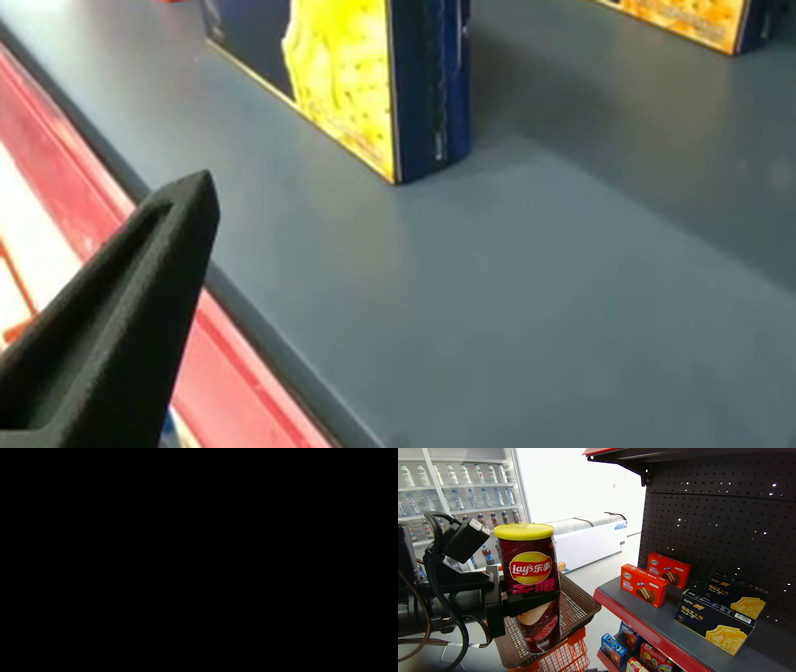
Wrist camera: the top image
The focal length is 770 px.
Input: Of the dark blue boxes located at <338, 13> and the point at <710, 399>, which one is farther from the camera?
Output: dark blue boxes located at <338, 13>
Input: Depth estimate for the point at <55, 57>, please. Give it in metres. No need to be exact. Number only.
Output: 0.50
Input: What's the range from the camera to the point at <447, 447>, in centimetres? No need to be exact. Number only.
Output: 27
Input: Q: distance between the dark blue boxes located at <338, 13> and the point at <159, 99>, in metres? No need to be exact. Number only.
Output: 0.15
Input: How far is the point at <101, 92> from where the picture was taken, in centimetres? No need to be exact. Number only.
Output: 47
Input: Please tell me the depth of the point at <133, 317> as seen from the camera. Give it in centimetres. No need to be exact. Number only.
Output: 9
